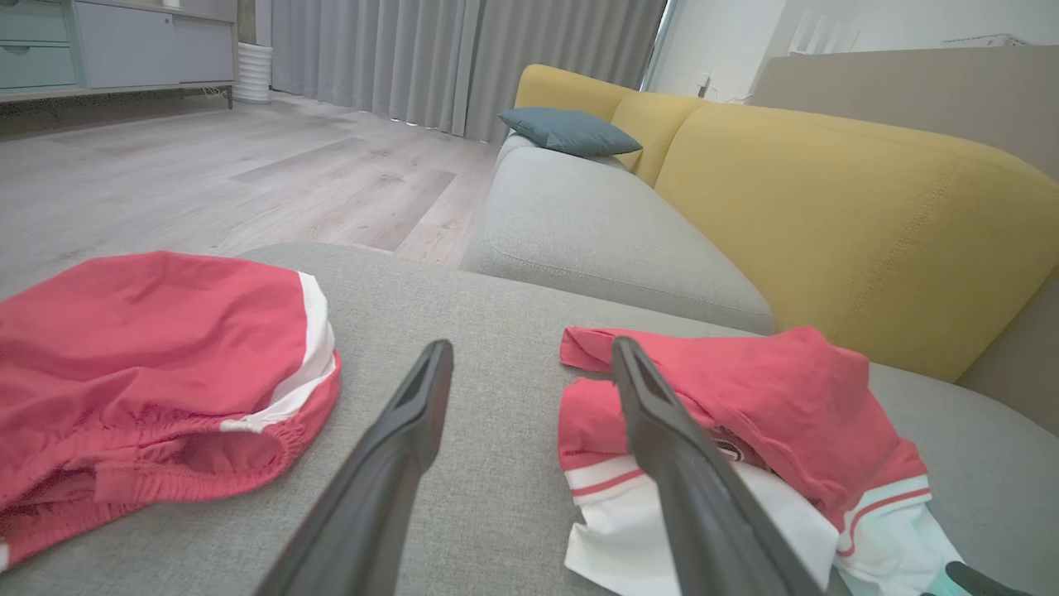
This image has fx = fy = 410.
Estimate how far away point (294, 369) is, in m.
0.238
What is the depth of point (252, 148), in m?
1.862
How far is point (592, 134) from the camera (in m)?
1.651
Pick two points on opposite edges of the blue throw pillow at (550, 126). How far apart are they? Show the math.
Physical span ≈ 63.7 cm
Edge pixels: (502, 113), (640, 151)
Span in pixels = √((640 - 502)² + (151 - 113)²) = 143 px
